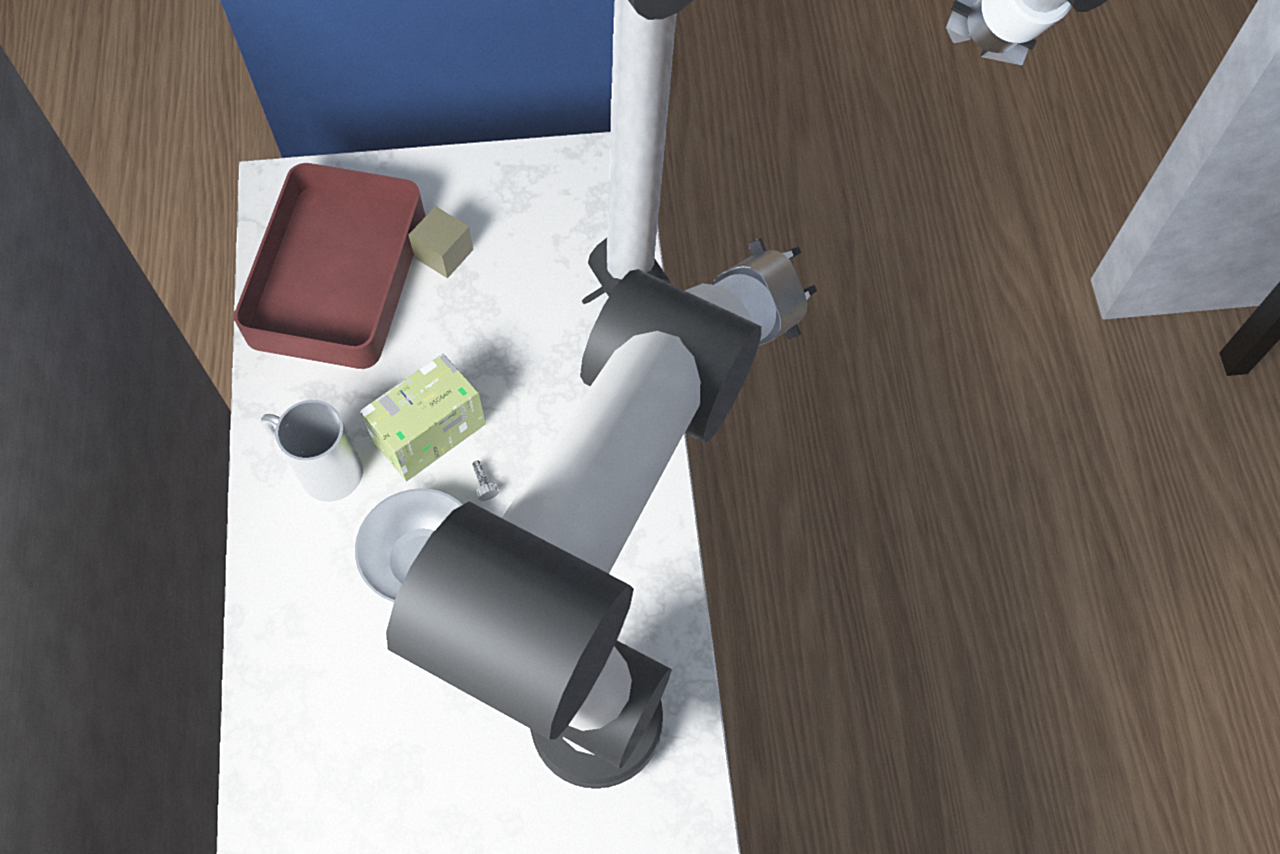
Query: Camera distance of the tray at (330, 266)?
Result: 157cm.
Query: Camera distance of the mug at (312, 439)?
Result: 144cm.
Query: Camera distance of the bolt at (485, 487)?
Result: 143cm.
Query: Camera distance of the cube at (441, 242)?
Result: 153cm.
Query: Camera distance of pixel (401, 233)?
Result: 159cm.
